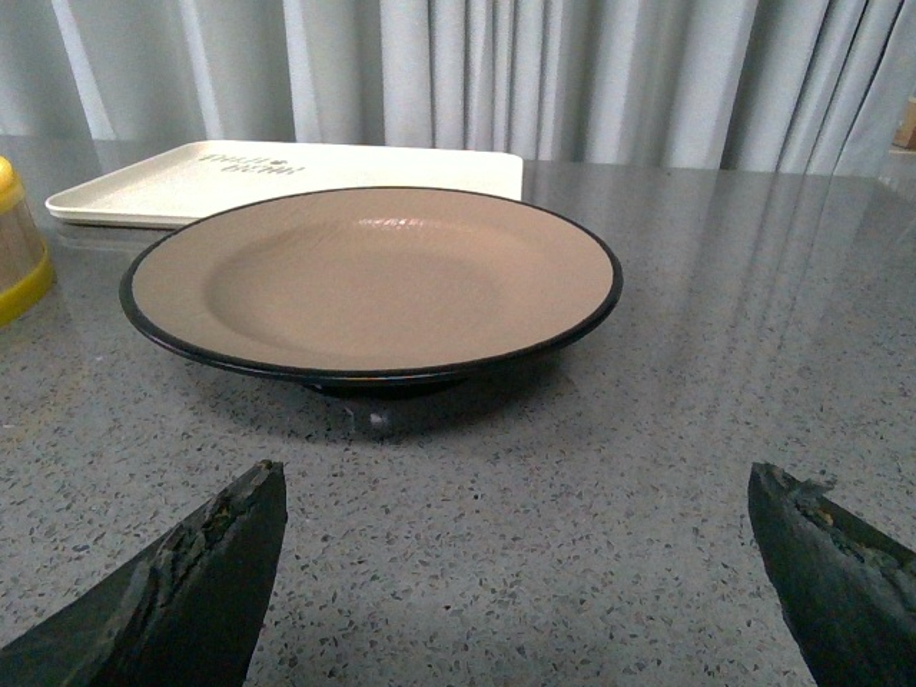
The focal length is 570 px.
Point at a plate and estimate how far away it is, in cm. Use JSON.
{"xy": [345, 286], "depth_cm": 31.1}
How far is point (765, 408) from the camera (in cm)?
25.3
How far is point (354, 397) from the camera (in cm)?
25.1
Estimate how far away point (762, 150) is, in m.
0.651
